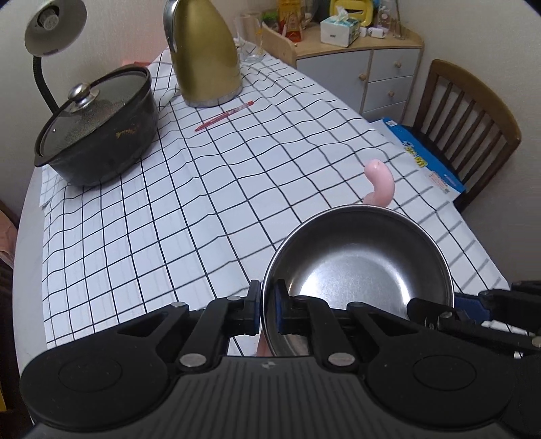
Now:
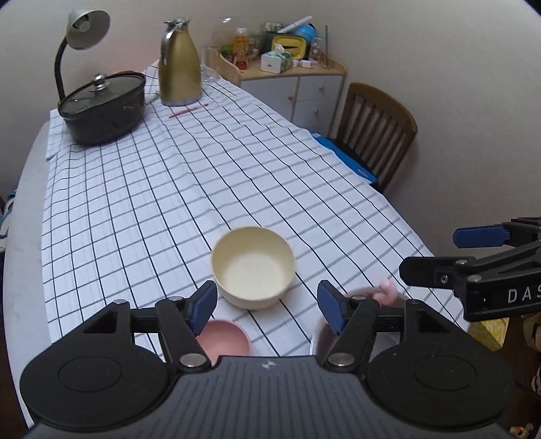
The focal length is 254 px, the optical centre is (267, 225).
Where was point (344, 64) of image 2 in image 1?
[421, 34]
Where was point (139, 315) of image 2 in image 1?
on the gripper
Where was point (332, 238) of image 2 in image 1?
hidden
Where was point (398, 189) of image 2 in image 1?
[484, 198]
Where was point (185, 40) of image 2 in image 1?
[204, 9]
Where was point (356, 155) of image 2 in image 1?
[438, 150]
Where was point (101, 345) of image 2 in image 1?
on the gripper
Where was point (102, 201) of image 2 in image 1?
[108, 305]
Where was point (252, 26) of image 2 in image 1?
out of view
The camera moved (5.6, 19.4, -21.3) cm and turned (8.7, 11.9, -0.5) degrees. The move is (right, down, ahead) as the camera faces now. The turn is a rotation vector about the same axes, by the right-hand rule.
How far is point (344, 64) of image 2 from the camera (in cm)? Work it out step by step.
In image 1: (421, 34)
Lens distortion: too large to triangulate
Depth by eye ≈ 104.4 cm
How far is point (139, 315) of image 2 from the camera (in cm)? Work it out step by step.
In image 1: it moves with the camera, so can't triangulate
Depth by eye ≈ 8.4 cm
